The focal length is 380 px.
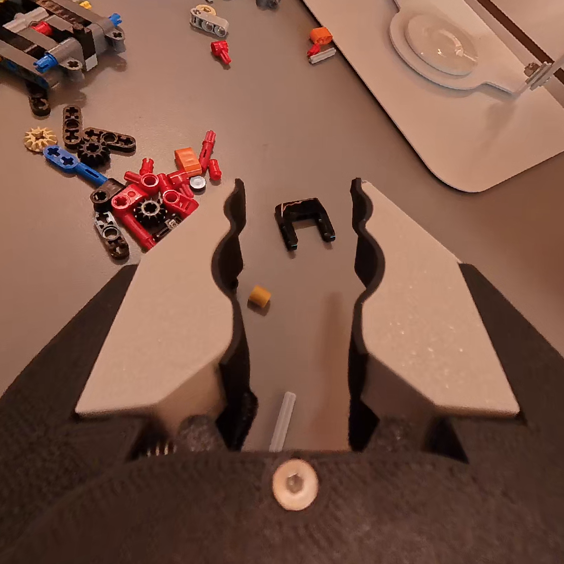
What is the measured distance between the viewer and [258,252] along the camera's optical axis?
181 mm

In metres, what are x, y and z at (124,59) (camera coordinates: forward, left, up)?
(0.196, 0.087, 0.124)

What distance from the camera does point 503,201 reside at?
0.767 ft

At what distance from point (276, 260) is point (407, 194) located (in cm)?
9.3

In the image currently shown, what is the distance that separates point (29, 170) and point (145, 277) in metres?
0.120

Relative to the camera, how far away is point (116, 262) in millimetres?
164

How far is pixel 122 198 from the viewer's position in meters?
0.165

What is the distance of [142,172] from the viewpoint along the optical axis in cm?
17.3

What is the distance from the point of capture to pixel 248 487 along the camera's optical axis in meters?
0.055

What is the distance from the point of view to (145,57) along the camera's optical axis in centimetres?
20.0

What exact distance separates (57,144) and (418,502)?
0.193 metres

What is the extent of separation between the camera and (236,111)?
20.4 centimetres

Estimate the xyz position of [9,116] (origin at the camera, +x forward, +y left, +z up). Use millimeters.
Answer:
(171, 125, 78)

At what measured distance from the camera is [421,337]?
0.249ft

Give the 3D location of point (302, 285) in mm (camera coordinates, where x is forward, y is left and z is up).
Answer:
(181, -10, 1)
